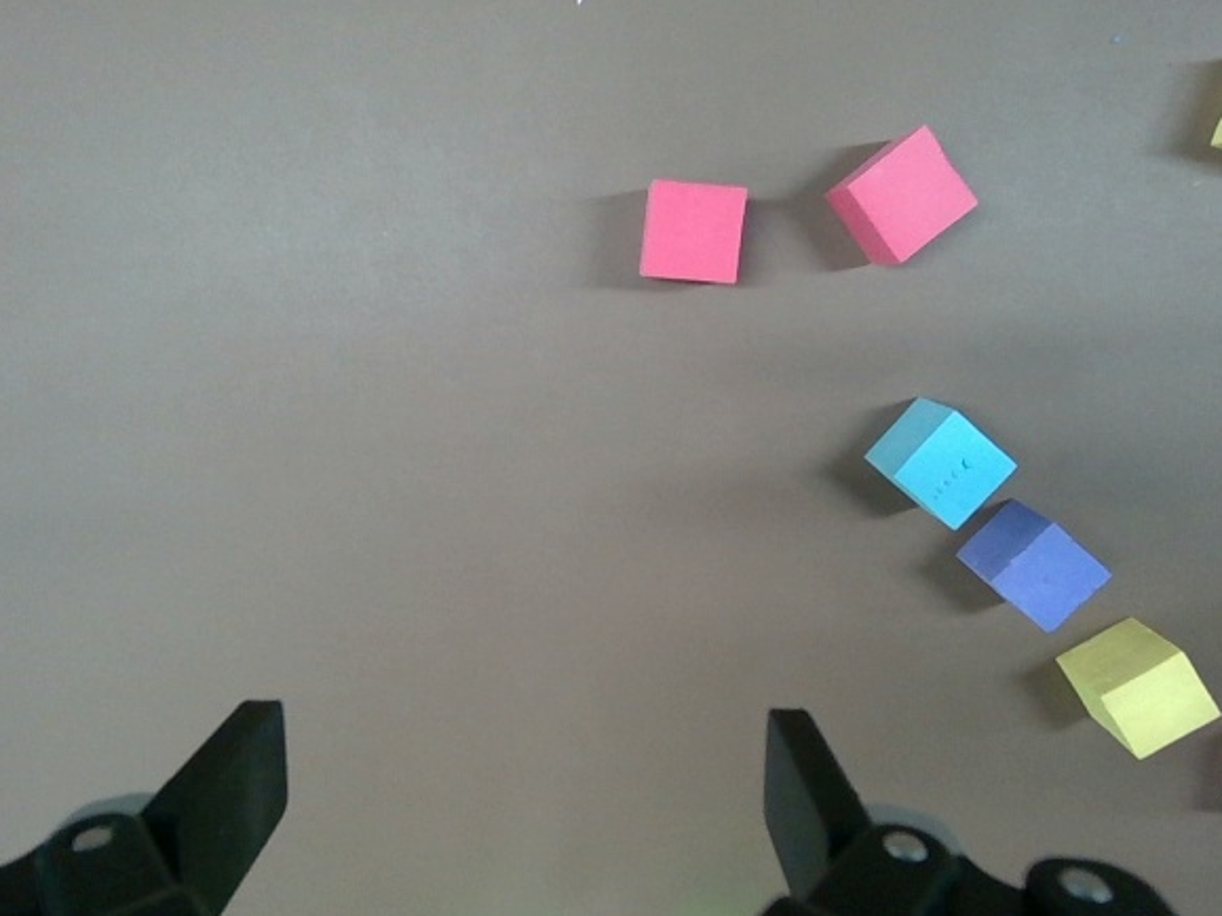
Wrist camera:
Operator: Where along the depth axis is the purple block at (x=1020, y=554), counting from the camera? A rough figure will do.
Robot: 55 cm
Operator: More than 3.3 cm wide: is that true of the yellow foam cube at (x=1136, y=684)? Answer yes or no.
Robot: Yes
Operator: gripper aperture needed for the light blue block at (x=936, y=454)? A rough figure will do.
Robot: 8 cm
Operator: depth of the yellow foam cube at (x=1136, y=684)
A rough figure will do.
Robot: 57 cm
